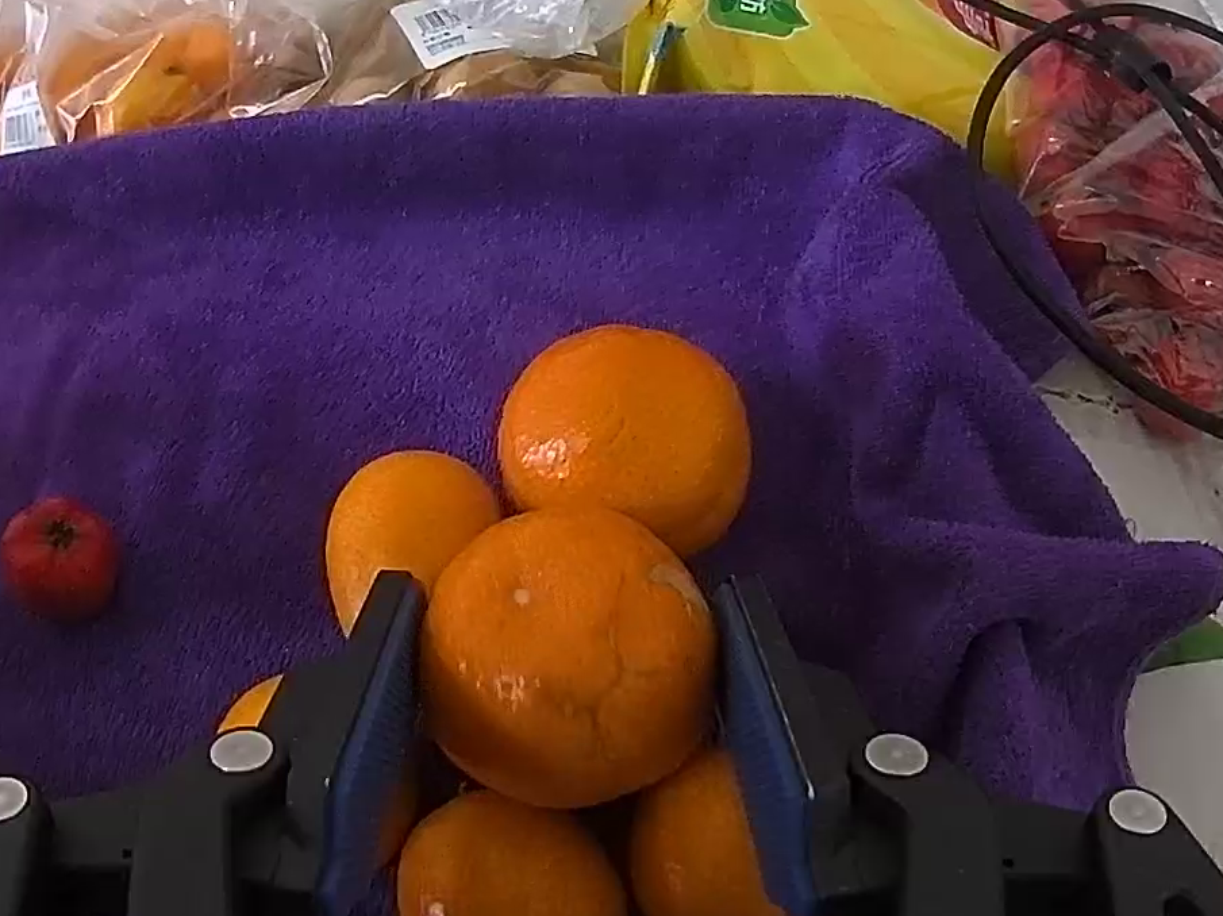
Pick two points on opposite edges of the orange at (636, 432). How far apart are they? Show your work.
Real span ≈ 4.2 cm
Edges: (508, 395), (749, 465)
Span in the image = sqrt((749 - 508)^2 + (465 - 395)^2) = 251 px
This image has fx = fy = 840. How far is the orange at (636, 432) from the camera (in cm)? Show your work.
Depth = focal length * real span / span in the image = 840 * 4.2 / 251 = 14.1 cm
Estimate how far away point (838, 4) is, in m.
0.21
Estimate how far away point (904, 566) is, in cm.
12.7
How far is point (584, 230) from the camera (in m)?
0.21
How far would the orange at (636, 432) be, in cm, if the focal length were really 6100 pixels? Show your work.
Depth = focal length * real span / span in the image = 6100 * 4.2 / 251 = 102.1 cm
